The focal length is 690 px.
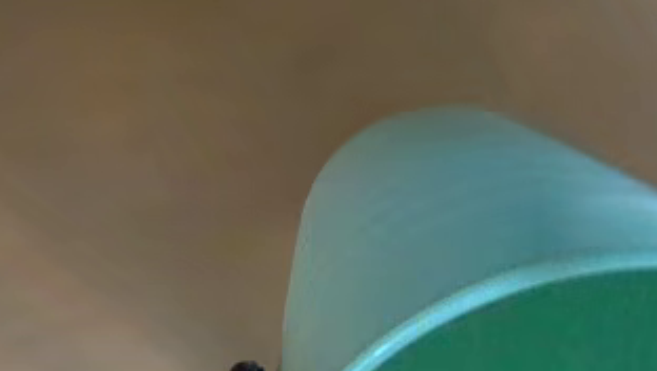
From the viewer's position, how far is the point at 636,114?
455 mm

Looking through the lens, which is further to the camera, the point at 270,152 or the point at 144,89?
the point at 270,152

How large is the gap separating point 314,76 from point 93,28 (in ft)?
0.377

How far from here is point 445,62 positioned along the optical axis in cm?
39.2

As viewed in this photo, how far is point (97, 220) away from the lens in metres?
0.325

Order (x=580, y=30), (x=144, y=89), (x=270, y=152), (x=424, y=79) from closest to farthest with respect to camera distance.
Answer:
(x=144, y=89), (x=270, y=152), (x=424, y=79), (x=580, y=30)

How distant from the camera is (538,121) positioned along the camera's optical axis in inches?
16.73

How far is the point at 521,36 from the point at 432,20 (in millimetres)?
62

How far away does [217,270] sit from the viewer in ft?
1.155

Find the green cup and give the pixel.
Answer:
(601, 344)

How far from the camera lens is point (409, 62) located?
1.253ft

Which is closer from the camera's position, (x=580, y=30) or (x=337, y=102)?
(x=337, y=102)

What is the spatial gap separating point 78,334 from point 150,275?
0.144 ft

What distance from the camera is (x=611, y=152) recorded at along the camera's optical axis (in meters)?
0.450

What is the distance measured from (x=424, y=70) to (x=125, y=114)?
6.57 inches

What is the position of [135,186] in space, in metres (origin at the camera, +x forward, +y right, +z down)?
(0.330, -0.094, 0.000)

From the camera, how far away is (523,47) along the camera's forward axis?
412 mm

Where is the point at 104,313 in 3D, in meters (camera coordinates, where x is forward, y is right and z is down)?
(0.331, -0.110, 0.062)
